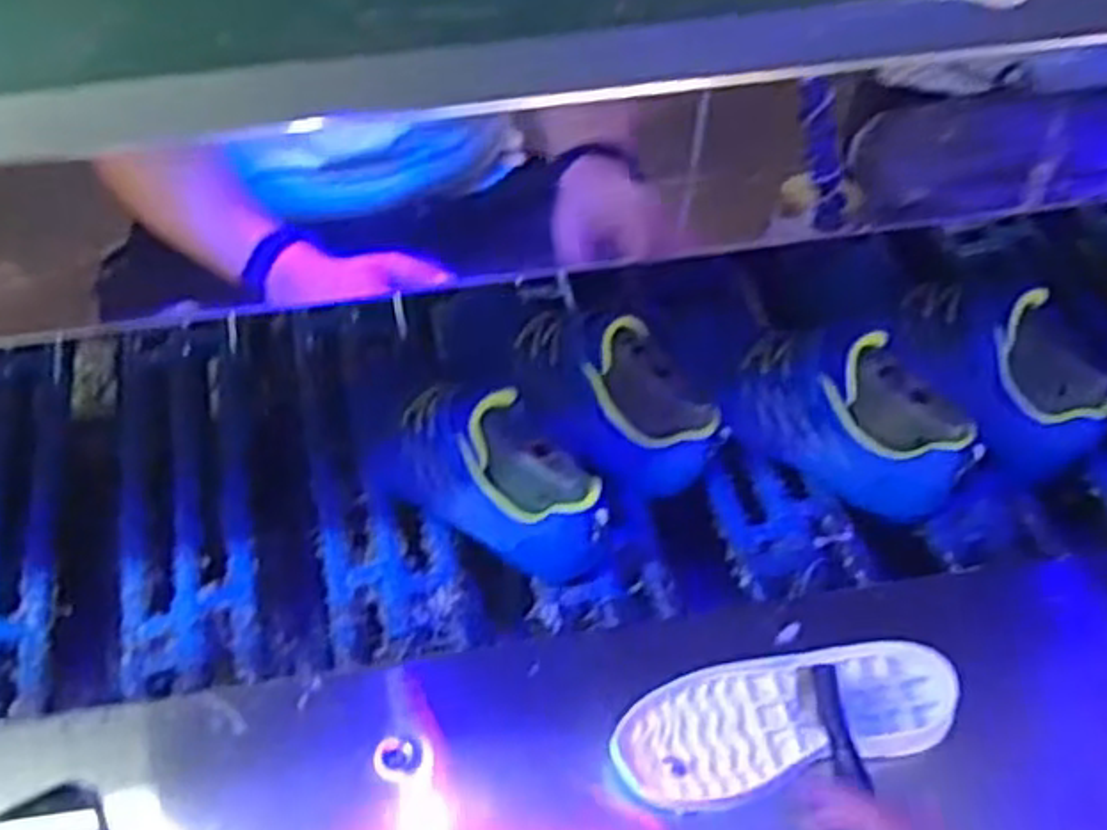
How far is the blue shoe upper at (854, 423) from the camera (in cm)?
73.4
